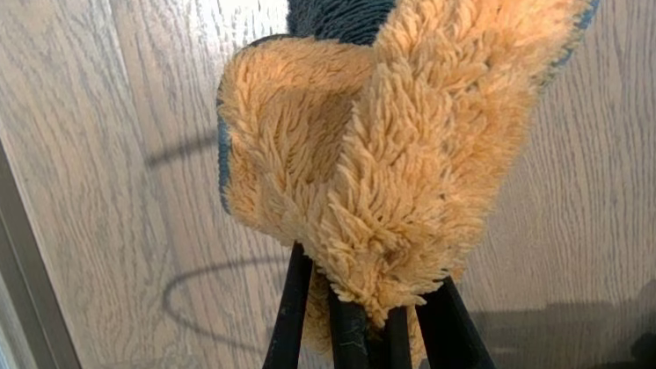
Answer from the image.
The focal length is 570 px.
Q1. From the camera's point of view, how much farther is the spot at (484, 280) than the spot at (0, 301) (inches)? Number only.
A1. 3.1

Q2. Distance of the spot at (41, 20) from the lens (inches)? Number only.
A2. 17.0

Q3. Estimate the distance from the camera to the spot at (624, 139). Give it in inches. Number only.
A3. 18.8

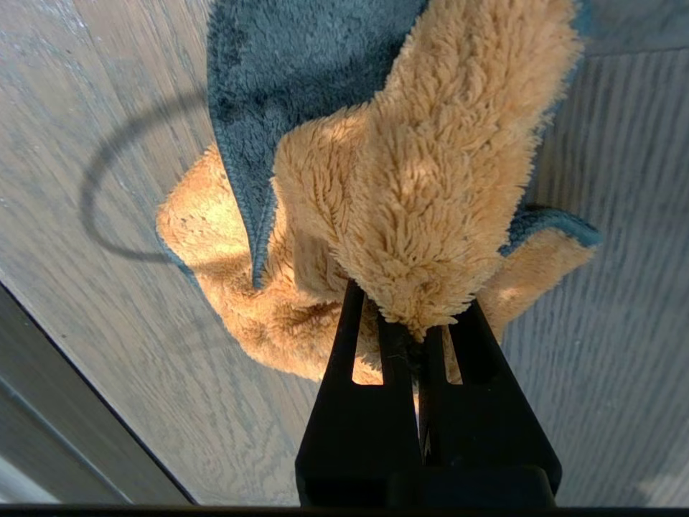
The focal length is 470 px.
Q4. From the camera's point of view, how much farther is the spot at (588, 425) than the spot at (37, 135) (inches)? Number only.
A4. 2.0

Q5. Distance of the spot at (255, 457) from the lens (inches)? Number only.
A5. 12.7

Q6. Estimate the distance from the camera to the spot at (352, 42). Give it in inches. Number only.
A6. 4.7

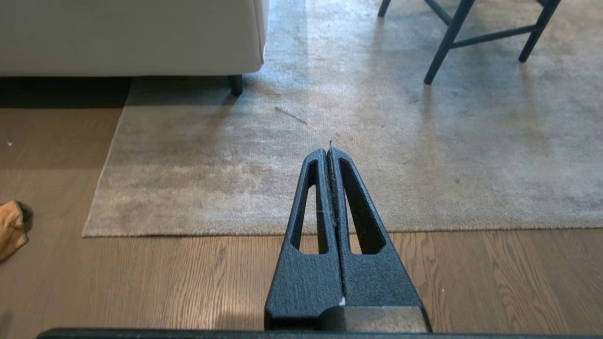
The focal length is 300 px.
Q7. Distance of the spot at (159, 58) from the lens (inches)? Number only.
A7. 29.2

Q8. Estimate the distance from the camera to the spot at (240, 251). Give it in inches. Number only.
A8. 28.5

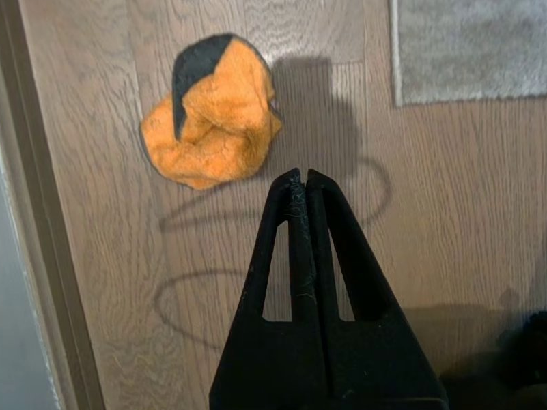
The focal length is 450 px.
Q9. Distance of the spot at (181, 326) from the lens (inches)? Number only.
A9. 22.6

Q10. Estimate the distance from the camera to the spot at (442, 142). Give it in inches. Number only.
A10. 20.4

